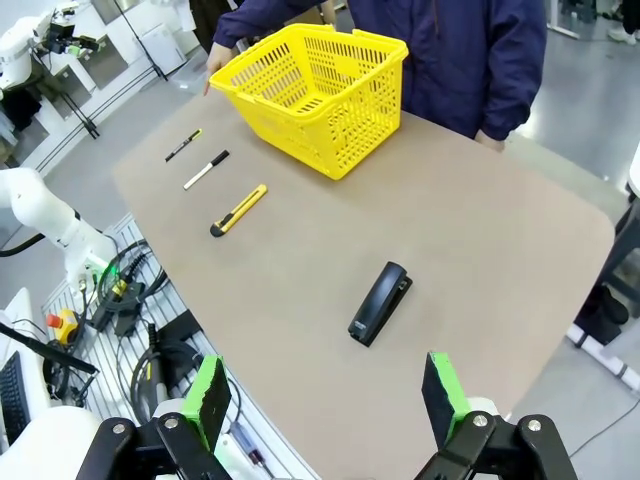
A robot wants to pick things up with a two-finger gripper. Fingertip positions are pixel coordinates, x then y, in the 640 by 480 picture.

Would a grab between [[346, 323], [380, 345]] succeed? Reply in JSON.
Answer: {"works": false, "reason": "off_balance"}

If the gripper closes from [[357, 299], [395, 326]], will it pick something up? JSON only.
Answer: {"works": true}

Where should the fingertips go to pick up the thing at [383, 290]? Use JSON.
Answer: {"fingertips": [[365, 292], [399, 313]]}

